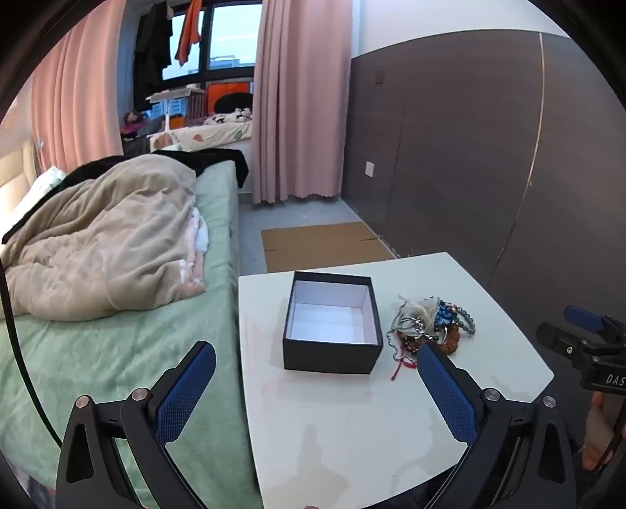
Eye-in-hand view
### Let me know the depth of the point at [295, 262]. Say it as you would aloud.
One hundred twenty centimetres

### Let me know the depth of the point at [269, 219]. Say it as you would aloud.
One hundred fifty-seven centimetres

### Let me know the depth of the point at [296, 224]. Say it as you would aloud.
One hundred fifty-three centimetres

